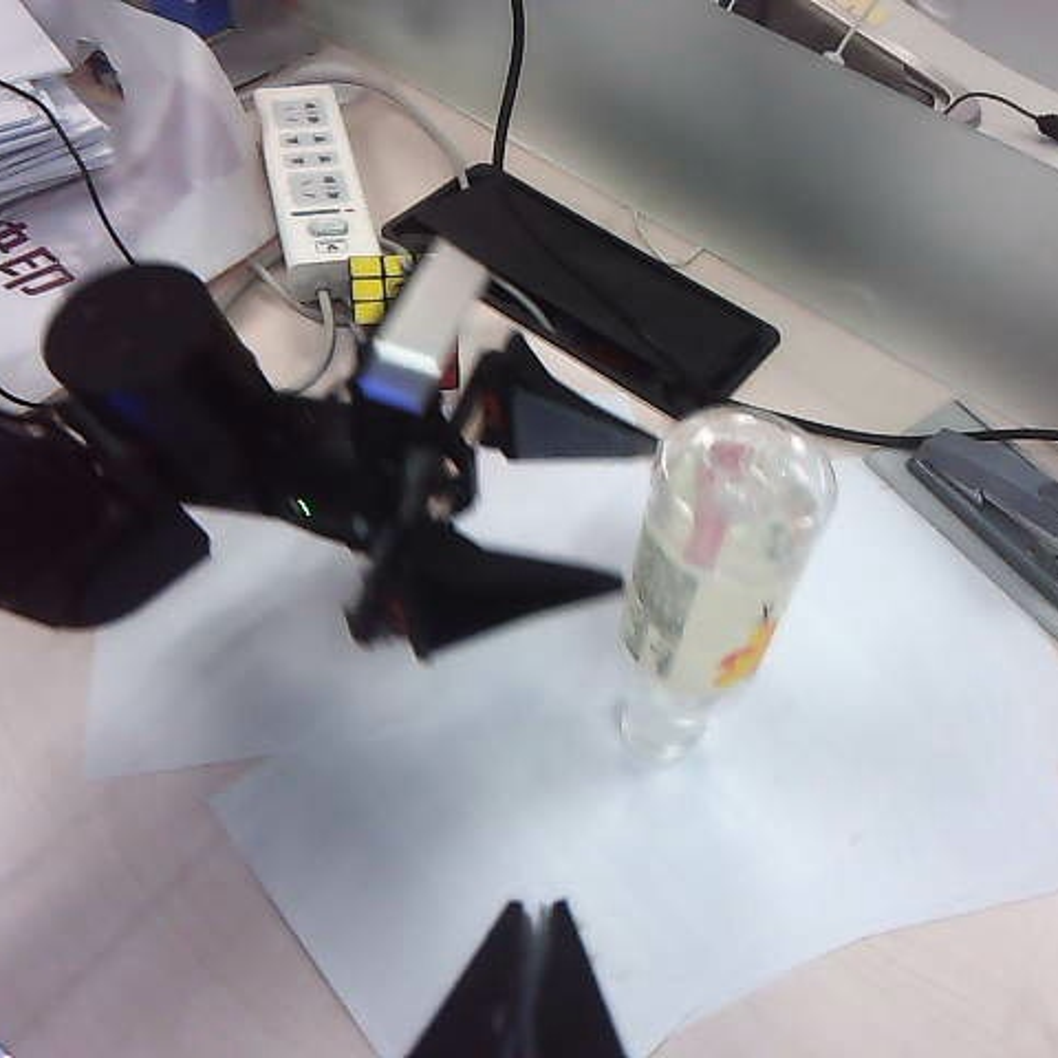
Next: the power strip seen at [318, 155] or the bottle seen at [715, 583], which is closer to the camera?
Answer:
the bottle
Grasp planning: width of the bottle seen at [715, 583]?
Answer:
0.059 m
